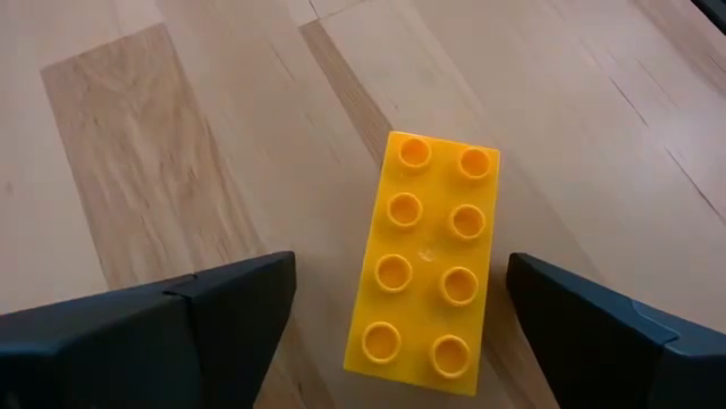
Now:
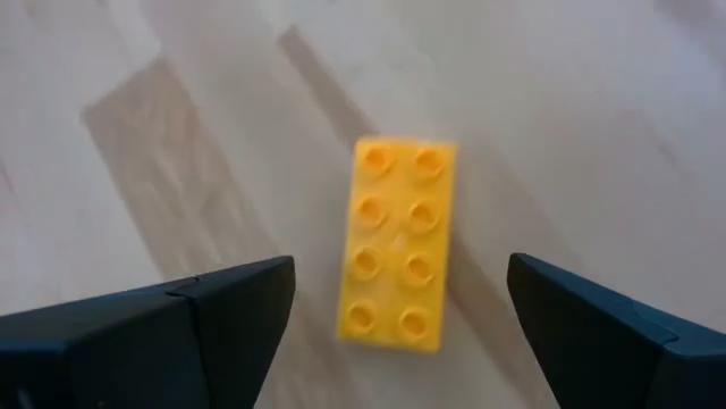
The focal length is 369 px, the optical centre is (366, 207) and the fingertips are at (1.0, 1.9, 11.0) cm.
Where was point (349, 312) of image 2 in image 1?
[366, 335]
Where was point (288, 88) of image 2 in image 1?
[303, 78]
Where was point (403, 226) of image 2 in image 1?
[440, 232]
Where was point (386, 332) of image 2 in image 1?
[411, 365]
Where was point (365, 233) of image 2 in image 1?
[392, 237]
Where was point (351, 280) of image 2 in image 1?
[371, 292]
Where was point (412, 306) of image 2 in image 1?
[447, 332]
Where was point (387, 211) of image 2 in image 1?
[422, 213]
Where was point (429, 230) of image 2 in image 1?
[472, 239]
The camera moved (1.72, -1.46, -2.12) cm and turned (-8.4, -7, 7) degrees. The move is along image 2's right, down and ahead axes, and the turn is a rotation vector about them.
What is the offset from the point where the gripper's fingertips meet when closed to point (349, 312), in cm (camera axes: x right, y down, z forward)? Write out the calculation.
Match in image 1: (366, 335)
Lens distortion: small
With the camera's turn undone = (366, 335) rotated by (8.4, 7, -7) degrees = (422, 274)
Disparity in x = 422 - 349 = 73 px
Pixels from centre = 422 - 366 = 56 px
Depth = (focal length * move right - pixels from centre * move ahead) / disparity = (369 * 1.72 - 56 * (-2.12)) / 73 = (634.68 - (-118.72)) / 73 = 753.4 / 73 = 10.3 cm
Right of the camera = (x - centre x) * depth / focal length = (349 - 366) * 10.3 / 369 = -0.5 cm
Down from the camera = (y - centre y) * depth / focal length = (312 - 207) * 10.3 / 369 = 2.9 cm
From the fingertips = (right, down, depth) - fingertips = (-0.5, 2.9, 10.3) - (1.0, 1.9, 11.0) = (-1.5, 1.0, -0.7) cm
Would the fingertips close on that exact spot? yes
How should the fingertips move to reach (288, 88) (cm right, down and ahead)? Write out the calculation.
Match in image 1: (303, 78)
Lens distortion: small
With the camera's turn undone = (303, 78) rotated by (8.4, 7, -7) degrees = (327, 23)
Disparity in y = 23 - 88 = -65 px
Pixels from centre = 23 - 207 = -184 px
Depth = (focal length * move down - pixels from centre * move ahead) / disparity = (369 * (-1.46) - (-184) * (-2.12)) / (-65) = (-538.74 - 390.08) / (-65) = -928.82 / (-65) = 14.3 cm
Right of the camera = (x - centre x) * depth / focal length = (288 - 366) * 14.3 / 369 = -3.0 cm
Down from the camera = (y - centre y) * depth / focal length = (88 - 207) * 14.3 / 369 = -4.6 cm
From the fingertips = (right, down, depth) - fingertips = (-3.0, -4.6, 14.3) - (1.0, 1.9, 11.0) = (-4.0, -6.5, 3.3) cm
Would the fingertips close on that exact spot? no
